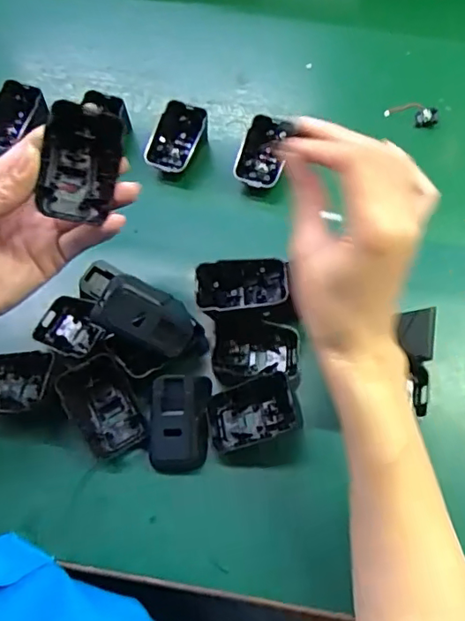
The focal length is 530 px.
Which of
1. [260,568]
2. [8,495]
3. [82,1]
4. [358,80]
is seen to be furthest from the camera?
[82,1]

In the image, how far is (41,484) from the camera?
0.42 meters

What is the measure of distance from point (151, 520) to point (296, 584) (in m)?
0.11

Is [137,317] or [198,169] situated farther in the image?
[198,169]

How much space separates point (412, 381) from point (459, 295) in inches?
3.30

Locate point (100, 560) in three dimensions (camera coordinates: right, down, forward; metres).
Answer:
(-0.087, 0.169, 0.398)

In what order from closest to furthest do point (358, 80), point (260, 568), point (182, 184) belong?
1. point (260, 568)
2. point (182, 184)
3. point (358, 80)

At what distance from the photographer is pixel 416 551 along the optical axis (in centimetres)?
28.8

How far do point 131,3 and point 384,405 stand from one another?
2.043ft

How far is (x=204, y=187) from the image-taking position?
0.53m

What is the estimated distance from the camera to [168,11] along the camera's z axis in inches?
26.48

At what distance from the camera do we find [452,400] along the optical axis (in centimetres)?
40.2

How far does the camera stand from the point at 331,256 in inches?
10.86

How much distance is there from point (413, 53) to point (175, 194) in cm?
32.7

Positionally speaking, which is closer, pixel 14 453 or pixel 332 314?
pixel 332 314

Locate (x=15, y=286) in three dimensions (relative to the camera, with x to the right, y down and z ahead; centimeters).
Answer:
(-13.4, -1.7, 36.2)

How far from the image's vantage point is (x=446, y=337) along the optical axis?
41.0 cm

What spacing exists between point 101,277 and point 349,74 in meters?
0.41

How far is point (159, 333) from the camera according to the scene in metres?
0.40

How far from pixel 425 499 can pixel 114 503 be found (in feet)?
0.74

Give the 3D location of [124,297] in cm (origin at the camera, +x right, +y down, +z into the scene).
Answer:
(-7.3, -1.1, 39.1)

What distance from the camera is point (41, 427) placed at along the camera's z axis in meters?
0.44

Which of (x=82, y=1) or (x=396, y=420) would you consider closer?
(x=396, y=420)
